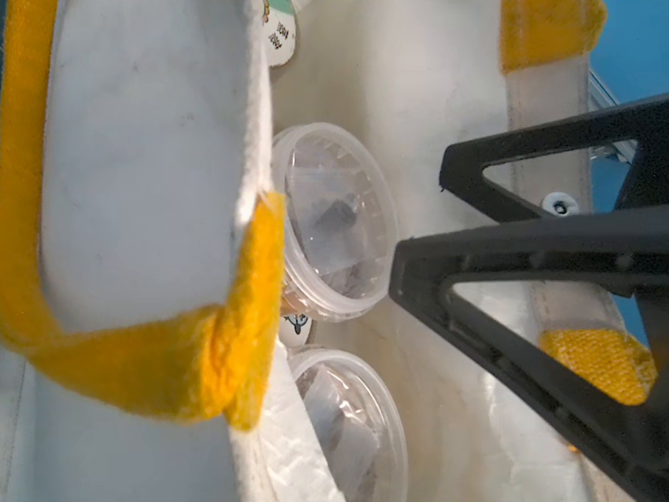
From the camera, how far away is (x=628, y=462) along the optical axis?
0.125 meters

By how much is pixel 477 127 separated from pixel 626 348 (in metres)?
0.094

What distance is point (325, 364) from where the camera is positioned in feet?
0.643

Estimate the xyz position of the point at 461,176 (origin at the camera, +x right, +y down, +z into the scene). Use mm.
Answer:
(44, -25, 189)

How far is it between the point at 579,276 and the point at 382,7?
0.168m

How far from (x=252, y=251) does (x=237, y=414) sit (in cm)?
2.5

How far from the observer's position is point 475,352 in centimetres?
14.4

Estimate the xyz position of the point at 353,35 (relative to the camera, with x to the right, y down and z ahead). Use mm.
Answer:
(7, -101, 255)

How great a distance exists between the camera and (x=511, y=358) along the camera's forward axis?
0.139 metres

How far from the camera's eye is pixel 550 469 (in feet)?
0.647

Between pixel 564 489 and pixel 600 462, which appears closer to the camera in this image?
pixel 600 462

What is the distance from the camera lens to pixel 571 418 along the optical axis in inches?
5.19

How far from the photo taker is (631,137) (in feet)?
0.552

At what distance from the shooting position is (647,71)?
84.3 cm

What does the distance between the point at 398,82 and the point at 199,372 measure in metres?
0.191

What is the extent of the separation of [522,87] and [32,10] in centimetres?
18.0

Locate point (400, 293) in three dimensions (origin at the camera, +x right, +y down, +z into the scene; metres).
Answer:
(0.018, 0.012, 0.151)

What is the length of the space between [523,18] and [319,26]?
108mm

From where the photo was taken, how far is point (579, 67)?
204 millimetres
